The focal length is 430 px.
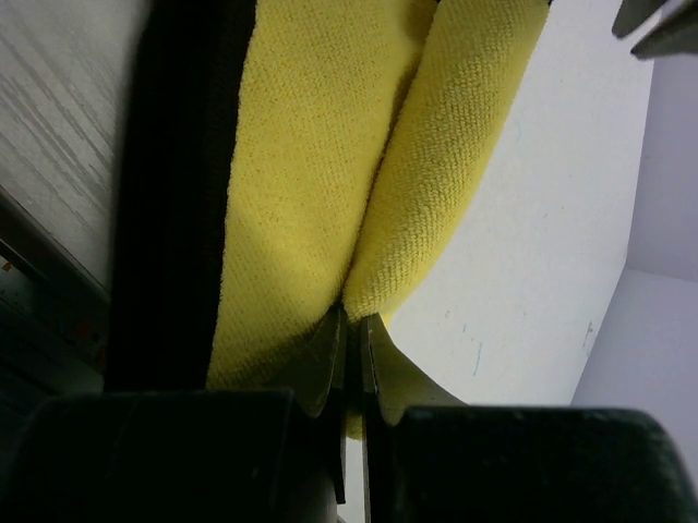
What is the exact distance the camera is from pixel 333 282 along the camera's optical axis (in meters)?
0.133

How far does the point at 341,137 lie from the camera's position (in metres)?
0.128

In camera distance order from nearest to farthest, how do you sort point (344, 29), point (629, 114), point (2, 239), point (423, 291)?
point (2, 239), point (344, 29), point (423, 291), point (629, 114)

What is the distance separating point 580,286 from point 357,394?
19.84 inches

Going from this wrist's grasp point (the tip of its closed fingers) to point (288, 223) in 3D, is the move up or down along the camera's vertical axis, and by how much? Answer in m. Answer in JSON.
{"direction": "up", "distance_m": 0.030}

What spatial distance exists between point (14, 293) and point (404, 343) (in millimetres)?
160

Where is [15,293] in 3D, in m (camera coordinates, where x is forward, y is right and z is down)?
(0.084, -0.068, 0.005)

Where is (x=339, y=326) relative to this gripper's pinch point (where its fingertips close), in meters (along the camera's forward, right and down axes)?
(-0.024, -0.004, -0.001)

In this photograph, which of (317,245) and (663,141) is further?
(663,141)

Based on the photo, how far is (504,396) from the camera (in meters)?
0.372

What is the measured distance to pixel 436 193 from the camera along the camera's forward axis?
132mm

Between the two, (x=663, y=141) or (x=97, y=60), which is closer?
(x=97, y=60)

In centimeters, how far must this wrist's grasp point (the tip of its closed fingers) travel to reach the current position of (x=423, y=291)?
7.4

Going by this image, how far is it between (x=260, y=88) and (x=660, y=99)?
2.353ft

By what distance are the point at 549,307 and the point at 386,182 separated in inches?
13.74

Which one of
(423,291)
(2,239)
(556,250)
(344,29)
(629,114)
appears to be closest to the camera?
(2,239)

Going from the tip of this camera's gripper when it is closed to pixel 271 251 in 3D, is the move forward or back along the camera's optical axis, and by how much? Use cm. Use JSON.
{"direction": "back", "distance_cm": 3.4}

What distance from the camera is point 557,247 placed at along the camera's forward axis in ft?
1.319

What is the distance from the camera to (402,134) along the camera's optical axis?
0.135m

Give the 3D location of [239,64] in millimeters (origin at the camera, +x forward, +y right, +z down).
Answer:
(103, -29, -49)

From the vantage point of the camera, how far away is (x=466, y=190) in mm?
136

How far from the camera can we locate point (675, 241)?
756mm

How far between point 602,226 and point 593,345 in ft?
1.073

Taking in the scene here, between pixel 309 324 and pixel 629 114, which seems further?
pixel 629 114

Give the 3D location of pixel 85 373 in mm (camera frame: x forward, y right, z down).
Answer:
(97, -62, 24)

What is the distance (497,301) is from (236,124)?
24.5 centimetres

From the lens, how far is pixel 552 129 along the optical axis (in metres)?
0.314
